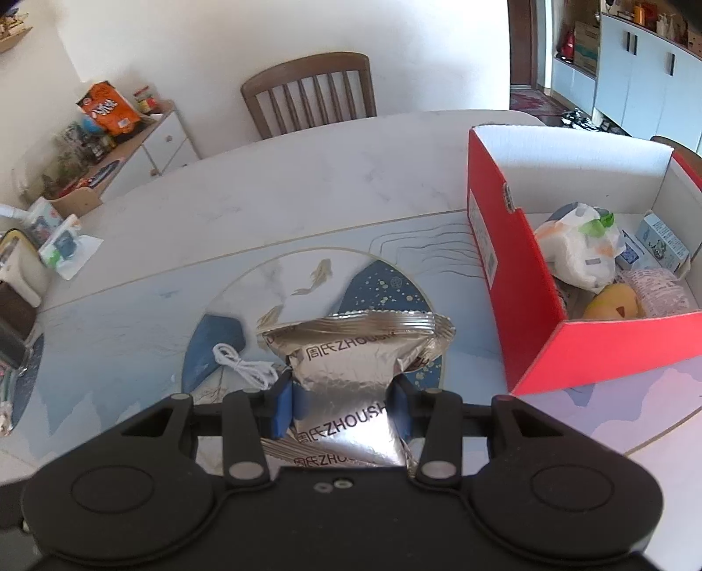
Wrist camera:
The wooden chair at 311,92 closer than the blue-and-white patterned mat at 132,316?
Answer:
nope
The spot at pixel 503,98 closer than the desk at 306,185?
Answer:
nope
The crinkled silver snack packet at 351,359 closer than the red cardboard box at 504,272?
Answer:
yep
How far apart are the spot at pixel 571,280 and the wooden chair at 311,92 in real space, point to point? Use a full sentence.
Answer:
The spot at pixel 571,280 and the wooden chair at 311,92 sit about 1.118 meters from each other.
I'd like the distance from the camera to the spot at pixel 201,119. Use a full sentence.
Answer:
The spot at pixel 201,119 appears at a camera distance of 1.044 meters.
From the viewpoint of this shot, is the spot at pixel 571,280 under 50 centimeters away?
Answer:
yep
